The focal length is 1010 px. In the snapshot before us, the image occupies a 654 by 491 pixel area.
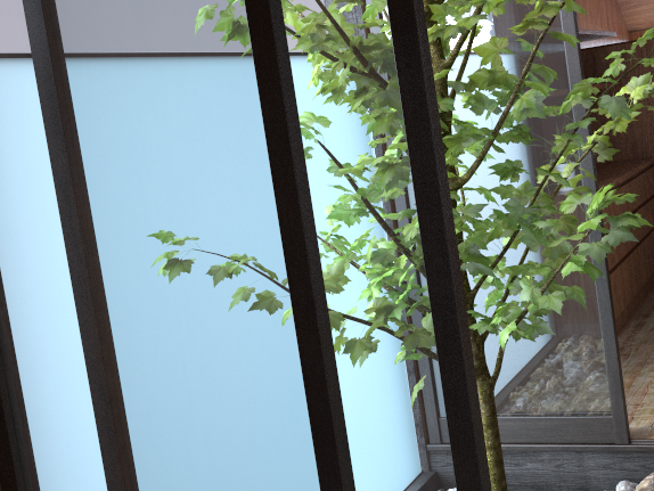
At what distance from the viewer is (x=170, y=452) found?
1.88m

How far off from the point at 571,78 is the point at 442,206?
6.74 feet

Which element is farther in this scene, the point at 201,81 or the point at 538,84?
the point at 538,84

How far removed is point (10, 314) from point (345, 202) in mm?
743

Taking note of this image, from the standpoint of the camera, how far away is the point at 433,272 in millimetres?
1610

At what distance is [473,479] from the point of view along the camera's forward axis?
1642mm

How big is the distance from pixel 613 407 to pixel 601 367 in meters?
0.15

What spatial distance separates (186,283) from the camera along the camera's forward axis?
5.89 feet

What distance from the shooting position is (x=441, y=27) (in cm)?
267

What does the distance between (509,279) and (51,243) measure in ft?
4.33

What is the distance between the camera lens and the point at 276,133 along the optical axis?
5.38ft

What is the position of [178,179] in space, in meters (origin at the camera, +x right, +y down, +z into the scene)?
(-0.26, -0.12, 1.76)

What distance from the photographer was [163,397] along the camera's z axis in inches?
73.2

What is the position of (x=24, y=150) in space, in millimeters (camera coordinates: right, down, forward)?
(-562, -177, 1909)

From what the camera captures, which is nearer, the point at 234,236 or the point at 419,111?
the point at 419,111

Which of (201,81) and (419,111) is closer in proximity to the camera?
(419,111)

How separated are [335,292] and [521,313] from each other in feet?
3.08

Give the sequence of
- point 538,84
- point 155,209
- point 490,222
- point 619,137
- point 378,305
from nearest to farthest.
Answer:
1. point 378,305
2. point 155,209
3. point 538,84
4. point 490,222
5. point 619,137

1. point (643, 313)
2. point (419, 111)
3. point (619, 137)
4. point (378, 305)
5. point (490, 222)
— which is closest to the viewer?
point (419, 111)

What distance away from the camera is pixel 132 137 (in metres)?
1.79

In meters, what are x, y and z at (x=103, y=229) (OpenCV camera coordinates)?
(-0.41, -0.03, 1.86)

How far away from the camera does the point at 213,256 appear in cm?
176

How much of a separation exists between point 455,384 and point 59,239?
0.79 m
